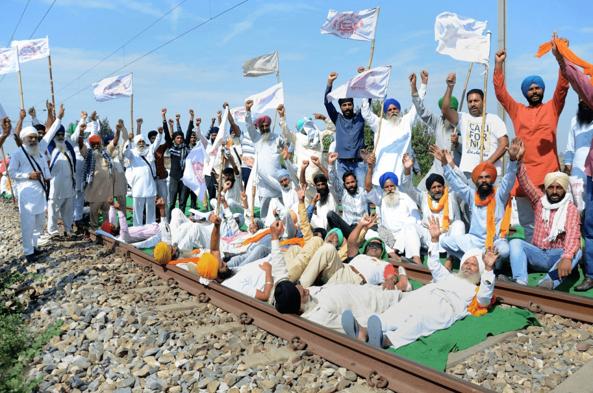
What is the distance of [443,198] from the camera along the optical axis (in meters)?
7.25

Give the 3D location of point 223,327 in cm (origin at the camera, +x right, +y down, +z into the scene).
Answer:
(-74, 134, 499)

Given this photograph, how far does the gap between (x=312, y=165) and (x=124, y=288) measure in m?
4.16

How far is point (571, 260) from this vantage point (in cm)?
528

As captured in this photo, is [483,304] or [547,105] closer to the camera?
[483,304]

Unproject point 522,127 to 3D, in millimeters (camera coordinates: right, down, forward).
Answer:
(3030, -920, 6555)

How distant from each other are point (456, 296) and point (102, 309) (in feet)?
12.9

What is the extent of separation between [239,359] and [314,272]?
5.03 feet

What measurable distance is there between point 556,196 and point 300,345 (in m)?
3.47

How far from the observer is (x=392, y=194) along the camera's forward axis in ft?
25.1

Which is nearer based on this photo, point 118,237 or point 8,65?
point 118,237

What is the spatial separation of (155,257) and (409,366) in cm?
451

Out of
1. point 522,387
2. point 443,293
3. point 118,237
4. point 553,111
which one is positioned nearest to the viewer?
point 522,387

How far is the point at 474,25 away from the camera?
7211mm

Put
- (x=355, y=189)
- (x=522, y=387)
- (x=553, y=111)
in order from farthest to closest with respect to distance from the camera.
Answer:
(x=355, y=189) → (x=553, y=111) → (x=522, y=387)

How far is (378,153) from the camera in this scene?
8680 mm

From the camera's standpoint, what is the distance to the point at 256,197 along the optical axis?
12180 mm

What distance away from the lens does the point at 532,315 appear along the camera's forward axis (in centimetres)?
467

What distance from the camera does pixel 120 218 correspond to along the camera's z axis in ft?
30.1

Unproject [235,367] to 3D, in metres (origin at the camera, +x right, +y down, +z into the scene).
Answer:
(-0.50, 1.41, 4.02)

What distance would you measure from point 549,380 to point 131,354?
3.41 metres

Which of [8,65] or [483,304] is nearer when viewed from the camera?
[483,304]

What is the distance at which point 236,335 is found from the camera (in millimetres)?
4840
